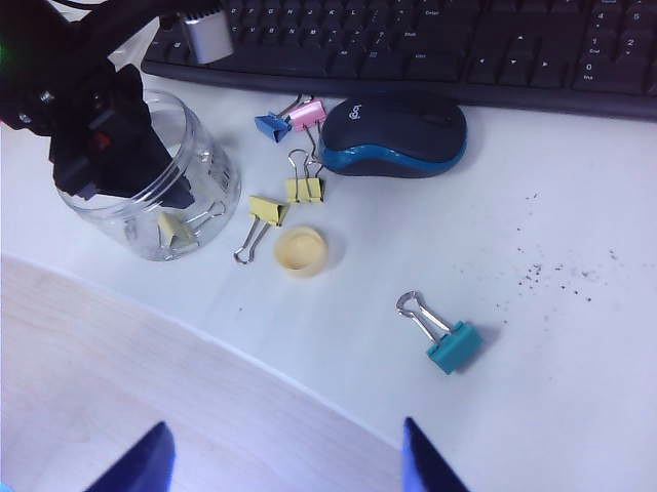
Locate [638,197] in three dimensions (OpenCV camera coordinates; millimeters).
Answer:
(167, -26, 259)

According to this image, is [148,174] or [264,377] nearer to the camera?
[148,174]

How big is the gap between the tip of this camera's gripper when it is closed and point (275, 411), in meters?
0.241

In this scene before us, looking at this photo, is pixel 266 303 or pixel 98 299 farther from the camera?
pixel 98 299

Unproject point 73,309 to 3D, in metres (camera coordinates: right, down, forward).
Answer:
(-0.231, 0.057, 0.416)

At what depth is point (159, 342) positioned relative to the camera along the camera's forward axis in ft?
1.228

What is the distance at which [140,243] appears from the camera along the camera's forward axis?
0.320 m

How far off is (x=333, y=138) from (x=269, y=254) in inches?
3.44

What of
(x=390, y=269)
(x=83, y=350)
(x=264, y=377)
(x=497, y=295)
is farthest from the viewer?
(x=83, y=350)

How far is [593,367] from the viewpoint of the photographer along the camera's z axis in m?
0.226

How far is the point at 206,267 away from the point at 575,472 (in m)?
0.241

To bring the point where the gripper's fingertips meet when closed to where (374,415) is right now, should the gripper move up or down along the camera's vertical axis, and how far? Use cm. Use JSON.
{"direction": "down", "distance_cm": 5.3}

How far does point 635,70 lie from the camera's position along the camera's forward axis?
0.272 m

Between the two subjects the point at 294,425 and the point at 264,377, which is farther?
the point at 264,377

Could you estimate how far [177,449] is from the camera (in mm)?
329

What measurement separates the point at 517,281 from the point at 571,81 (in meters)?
0.130

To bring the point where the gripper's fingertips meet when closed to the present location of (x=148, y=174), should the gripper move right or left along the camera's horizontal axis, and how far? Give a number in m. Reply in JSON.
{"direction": "left", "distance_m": 0.100}

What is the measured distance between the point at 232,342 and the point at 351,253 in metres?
0.092

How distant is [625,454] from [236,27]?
399 millimetres

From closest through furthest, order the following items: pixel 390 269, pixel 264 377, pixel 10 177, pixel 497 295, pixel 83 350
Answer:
pixel 497 295
pixel 390 269
pixel 264 377
pixel 83 350
pixel 10 177

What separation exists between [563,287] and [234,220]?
8.44 inches

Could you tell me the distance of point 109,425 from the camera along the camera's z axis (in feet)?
1.155

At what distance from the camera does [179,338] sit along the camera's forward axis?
0.371 m

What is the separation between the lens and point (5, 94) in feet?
0.724

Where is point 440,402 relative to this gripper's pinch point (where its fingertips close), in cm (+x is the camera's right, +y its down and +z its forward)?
(6.3, 4.3, 14.3)

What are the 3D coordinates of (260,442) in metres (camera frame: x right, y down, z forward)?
(-0.050, 0.133, 0.315)

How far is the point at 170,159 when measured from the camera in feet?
0.939
